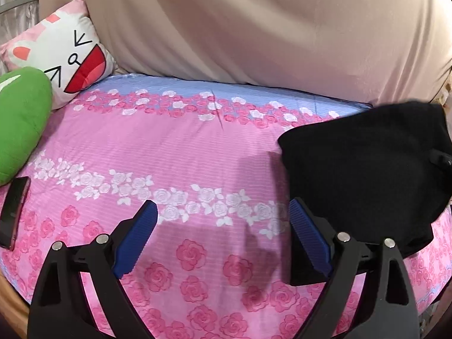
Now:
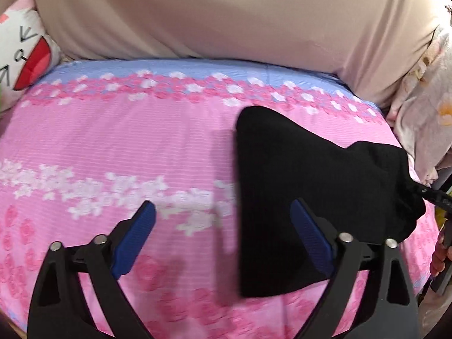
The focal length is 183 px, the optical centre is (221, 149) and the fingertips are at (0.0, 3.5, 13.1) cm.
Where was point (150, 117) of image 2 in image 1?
[222, 137]
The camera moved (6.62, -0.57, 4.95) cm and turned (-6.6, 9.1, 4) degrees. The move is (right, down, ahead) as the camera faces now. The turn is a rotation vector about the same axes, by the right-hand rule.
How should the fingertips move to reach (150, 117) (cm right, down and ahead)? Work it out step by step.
Same point in image 1: (222, 137)
Lens distortion: too large to triangulate
Depth by eye ≈ 29.5 cm
Right of the camera ≈ -12.2 cm
Down from the camera ≈ -5.4 cm
From the fingertips = (right, down, depth) - fingertips = (-12.2, -5.4, 29.5) - (0.0, 3.5, 13.1) = (-12.2, -8.9, 16.4) cm
Would closing now pinch that exact spot? no
